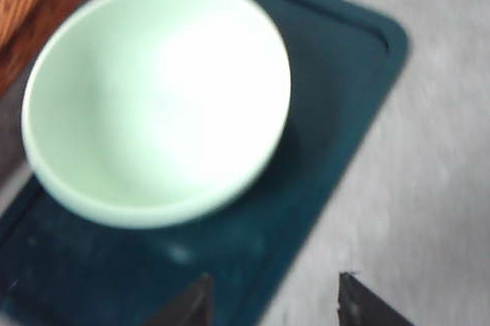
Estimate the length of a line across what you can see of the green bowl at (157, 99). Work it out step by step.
Physical size ≈ 12.9 cm
Opposite edges: (23, 101), (288, 101)
Apparent size = 288 - 23 = 265 px
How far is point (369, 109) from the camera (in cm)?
27.0
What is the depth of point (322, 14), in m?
0.30
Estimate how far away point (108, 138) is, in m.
0.26
